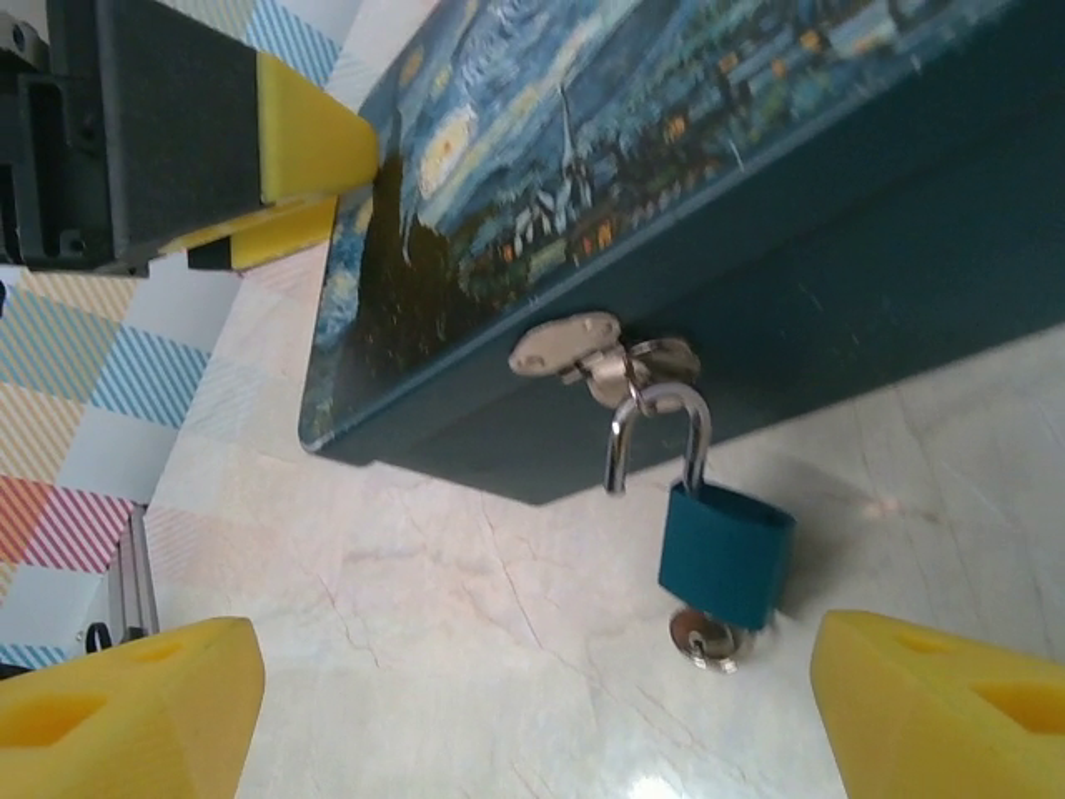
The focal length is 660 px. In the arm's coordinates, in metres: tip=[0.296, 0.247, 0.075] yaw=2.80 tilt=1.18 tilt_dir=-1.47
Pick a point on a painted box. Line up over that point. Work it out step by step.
Painted box: at (749, 283)
Going straight down, the gripper lands at: (770, 685)
Gap right in the picture ≈ 0.037 m, ignoring height (the point only appears left of the landing spot because of the viewpoint)
Gap up in the picture ≈ 0.051 m
Picture right, in the arm's axes = (cos(yaw), sin(yaw)) = (cos(2.80), sin(2.80)) = (-0.942, 0.335)
Picture up, in the arm's axes = (-sin(yaw), cos(yaw)) = (-0.335, -0.942)
Move = gap right × picture right + gap up × picture up = 0.037 × (-0.942, 0.335) + 0.051 × (-0.335, -0.942) = (-0.052, -0.036) m
New position = tip + move = (0.296, 0.247) + (-0.052, -0.036) = (0.244, 0.211) m
Distance to move = √((-0.052)² + (-0.036)²) = 0.063 m
Lined up before moving (within 0.02 m)? 0.063 ≥ 0.02, so no
